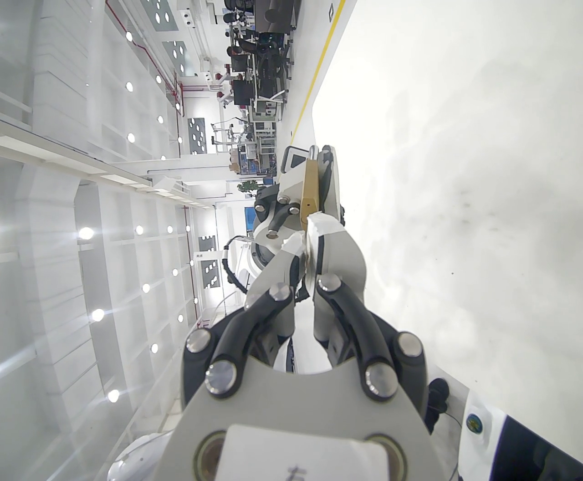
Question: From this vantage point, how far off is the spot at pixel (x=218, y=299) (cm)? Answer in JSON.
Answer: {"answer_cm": 623.4}

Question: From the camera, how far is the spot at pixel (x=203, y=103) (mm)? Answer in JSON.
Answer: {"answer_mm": 5970}

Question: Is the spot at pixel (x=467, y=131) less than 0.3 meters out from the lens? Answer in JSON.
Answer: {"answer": true}

